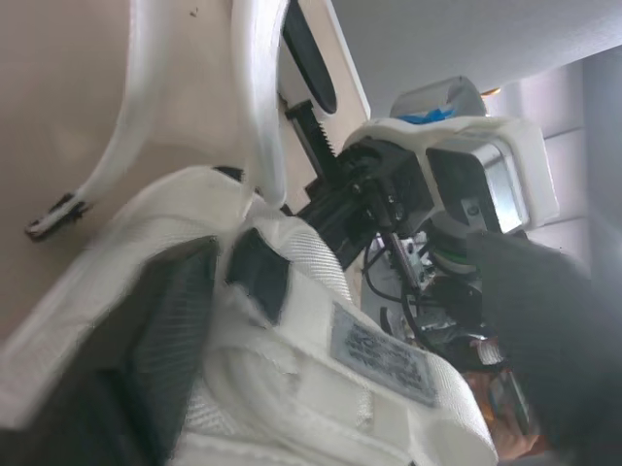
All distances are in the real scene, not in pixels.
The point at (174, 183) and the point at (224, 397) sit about 73 millimeters from each other.
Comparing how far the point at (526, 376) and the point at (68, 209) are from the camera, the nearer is the point at (526, 376).
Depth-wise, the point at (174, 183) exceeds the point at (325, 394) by 32 millimeters.
